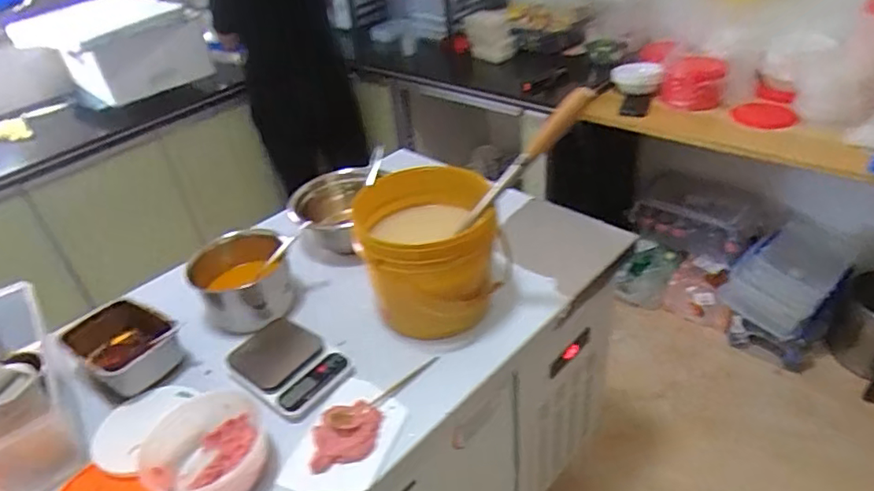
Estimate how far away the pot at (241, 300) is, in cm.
101.2
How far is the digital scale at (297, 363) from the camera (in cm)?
90.1
